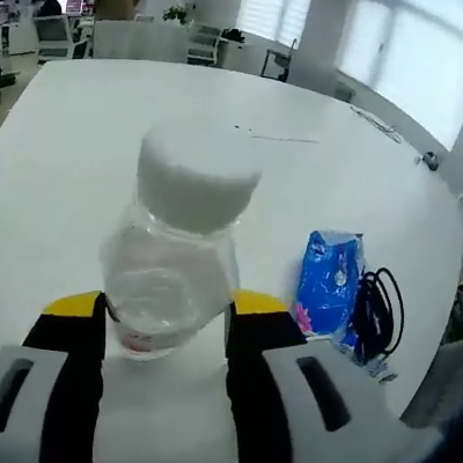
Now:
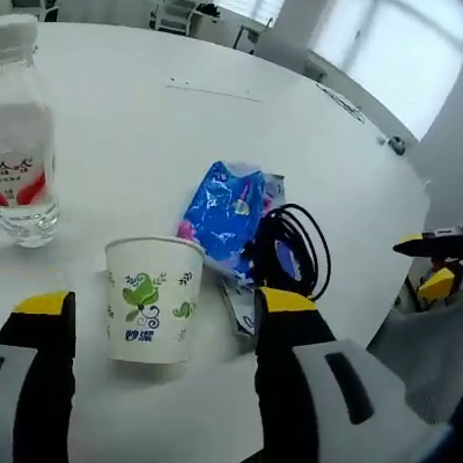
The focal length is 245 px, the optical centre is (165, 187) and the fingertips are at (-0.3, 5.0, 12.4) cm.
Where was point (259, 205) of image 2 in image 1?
[355, 273]
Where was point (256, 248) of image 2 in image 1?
[358, 319]
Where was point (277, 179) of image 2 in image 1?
[358, 238]
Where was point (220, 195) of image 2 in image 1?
[321, 267]
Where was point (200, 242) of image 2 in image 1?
[311, 320]
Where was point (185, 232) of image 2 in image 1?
[299, 313]
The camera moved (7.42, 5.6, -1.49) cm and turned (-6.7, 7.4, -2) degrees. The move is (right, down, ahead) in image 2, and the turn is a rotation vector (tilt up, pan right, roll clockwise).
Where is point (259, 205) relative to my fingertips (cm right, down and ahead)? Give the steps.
In image 1: (355, 273)
Lens distortion: too large to triangulate
Depth by eye ≈ 23.6 cm
Right of the camera ≈ 9.6 cm
Down from the camera ≈ 1.8 cm
From the fingertips = (right, down, depth) - fingertips = (9.6, 1.8, 23.6) - (-0.3, 5.0, 12.4) = (9.9, -3.2, 11.2) cm
Is that point where the fingertips would close? no
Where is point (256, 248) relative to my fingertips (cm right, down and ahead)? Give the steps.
In image 1: (358, 319)
Lens distortion: too large to triangulate
Depth by eye ≈ 20.0 cm
Right of the camera ≈ 8.0 cm
Down from the camera ≈ 5.3 cm
From the fingertips = (right, down, depth) - fingertips = (8.0, 5.3, 20.0) - (-0.3, 5.0, 12.4) = (8.3, 0.3, 7.6) cm
Is that point where the fingertips would close? no
